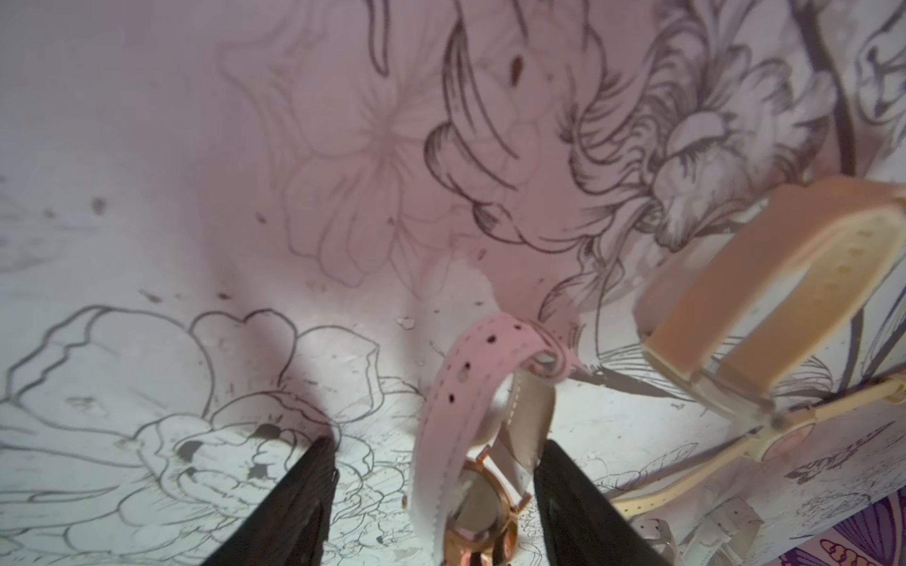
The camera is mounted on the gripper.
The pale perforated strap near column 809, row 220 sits 7.4 centimetres from the camera.
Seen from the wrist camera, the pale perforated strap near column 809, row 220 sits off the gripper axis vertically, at 6.6 centimetres up.
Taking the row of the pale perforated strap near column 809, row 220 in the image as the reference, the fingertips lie below it.
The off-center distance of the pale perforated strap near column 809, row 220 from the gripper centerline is 8.6 centimetres to the right.
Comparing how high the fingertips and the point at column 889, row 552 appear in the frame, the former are higher.
